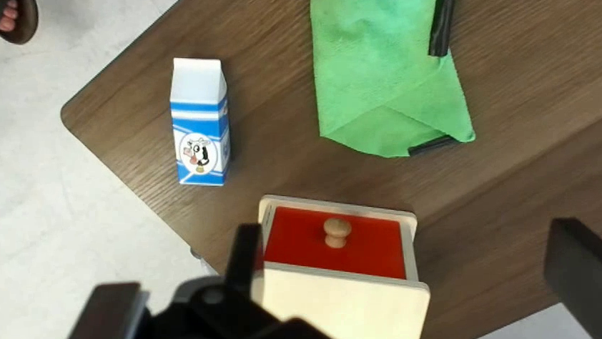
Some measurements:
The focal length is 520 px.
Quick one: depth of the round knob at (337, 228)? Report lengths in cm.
45cm or so.
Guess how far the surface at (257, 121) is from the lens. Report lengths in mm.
Around 467mm.
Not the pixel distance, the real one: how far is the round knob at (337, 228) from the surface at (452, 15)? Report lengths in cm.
My estimate is 19cm.
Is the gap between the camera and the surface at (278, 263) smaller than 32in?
yep
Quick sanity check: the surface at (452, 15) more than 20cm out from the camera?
yep
